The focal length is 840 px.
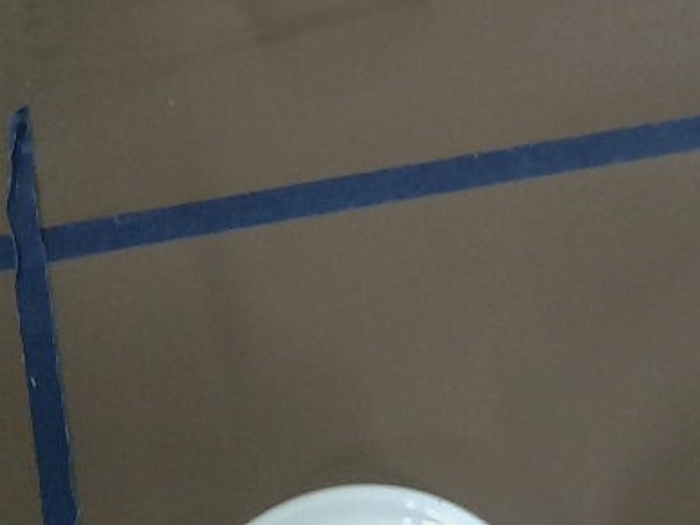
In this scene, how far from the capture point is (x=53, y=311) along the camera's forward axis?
0.242 meters

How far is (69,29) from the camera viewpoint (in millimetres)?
255

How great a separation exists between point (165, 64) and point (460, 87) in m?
0.089

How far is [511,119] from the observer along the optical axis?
0.253 metres

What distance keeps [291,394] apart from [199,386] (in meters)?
0.026

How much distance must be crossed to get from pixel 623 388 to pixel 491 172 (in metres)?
0.075

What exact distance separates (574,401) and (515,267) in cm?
4.2

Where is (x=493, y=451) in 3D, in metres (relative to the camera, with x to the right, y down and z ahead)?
(0.041, 0.054, 0.236)

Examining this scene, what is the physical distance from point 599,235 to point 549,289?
2.3 centimetres

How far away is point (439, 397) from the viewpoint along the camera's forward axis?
238 millimetres

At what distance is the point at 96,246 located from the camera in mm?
244

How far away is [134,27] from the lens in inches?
10.05

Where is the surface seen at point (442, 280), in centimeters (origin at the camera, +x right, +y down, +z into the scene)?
(2.7, 0.5, 24.4)

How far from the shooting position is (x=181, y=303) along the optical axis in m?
0.242

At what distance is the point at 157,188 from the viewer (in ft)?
0.811

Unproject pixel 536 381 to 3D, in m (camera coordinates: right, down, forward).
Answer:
(0.054, 0.035, 0.240)

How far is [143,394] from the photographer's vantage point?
0.239m

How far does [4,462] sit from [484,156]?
0.537ft
